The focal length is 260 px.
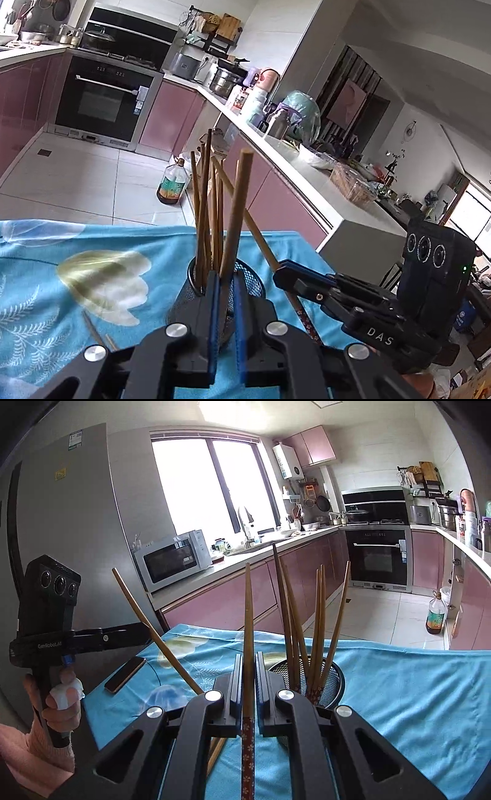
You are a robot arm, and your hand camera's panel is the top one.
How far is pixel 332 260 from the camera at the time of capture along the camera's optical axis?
0.806 meters

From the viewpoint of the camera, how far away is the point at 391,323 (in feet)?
0.486

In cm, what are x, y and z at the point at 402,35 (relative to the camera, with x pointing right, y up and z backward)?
(170.3, 174.7, -203.2)

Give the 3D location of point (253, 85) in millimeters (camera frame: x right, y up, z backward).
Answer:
(70, 839, -1831)

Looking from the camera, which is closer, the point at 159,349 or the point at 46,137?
the point at 159,349

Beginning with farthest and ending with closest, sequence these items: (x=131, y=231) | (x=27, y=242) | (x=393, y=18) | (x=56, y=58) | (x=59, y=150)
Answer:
(x=393, y=18), (x=59, y=150), (x=56, y=58), (x=131, y=231), (x=27, y=242)

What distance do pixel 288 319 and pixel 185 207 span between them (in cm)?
158.3

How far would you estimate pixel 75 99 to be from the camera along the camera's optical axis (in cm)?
179.5

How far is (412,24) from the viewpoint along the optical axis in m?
1.771

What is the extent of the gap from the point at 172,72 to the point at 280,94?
1.027 m

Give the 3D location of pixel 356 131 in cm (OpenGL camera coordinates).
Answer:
(185.5, 113.0, -401.4)

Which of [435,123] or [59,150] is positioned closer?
[59,150]

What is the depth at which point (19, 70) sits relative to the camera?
2.801 feet

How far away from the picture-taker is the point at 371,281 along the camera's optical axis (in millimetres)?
1051

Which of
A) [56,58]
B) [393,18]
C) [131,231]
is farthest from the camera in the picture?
[393,18]

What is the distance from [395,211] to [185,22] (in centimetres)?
274.1

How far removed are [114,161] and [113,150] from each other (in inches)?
7.93

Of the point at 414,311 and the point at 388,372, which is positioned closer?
the point at 388,372

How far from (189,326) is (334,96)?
3.948 meters

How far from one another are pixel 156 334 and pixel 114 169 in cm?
211.0

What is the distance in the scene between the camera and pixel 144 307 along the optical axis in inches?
11.47

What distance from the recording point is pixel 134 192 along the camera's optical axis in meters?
1.786

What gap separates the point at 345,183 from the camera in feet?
3.230
